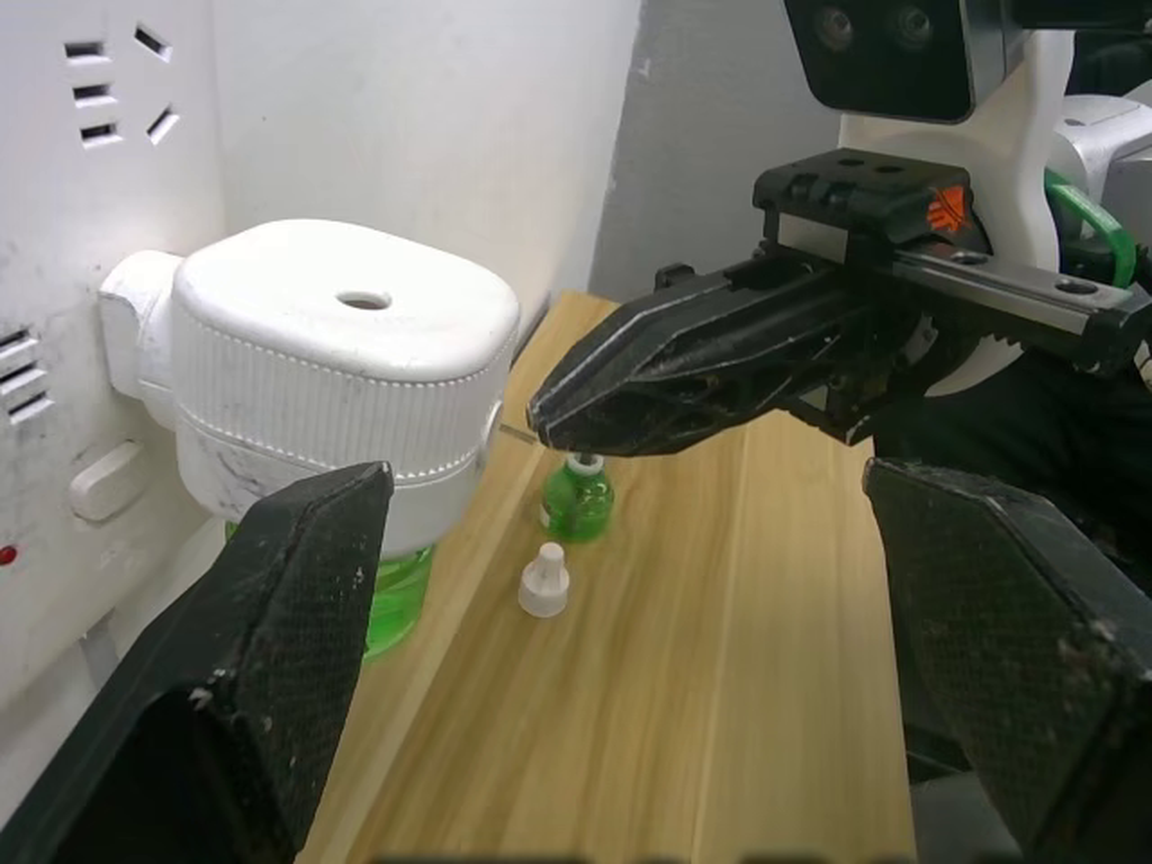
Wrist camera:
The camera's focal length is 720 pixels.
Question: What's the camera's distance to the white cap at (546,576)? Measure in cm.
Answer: 34.9

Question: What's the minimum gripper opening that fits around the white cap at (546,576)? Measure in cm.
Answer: 2.3

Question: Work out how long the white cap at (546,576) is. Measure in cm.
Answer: 3.6

